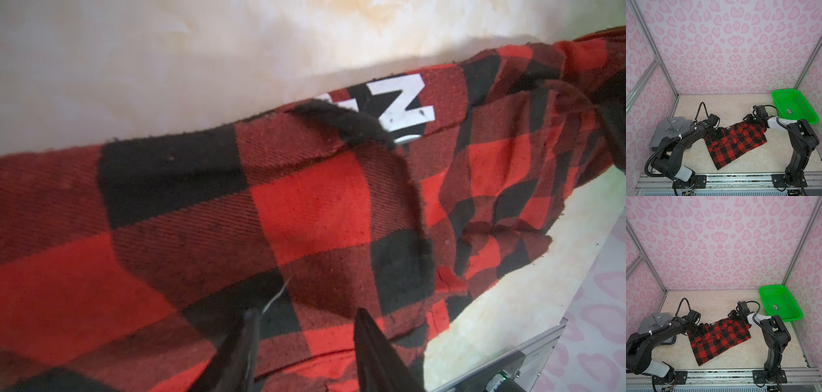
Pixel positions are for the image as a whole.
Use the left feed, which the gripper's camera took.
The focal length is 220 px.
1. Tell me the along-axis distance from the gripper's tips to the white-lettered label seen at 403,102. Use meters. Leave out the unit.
0.060
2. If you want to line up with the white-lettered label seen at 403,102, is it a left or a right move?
right
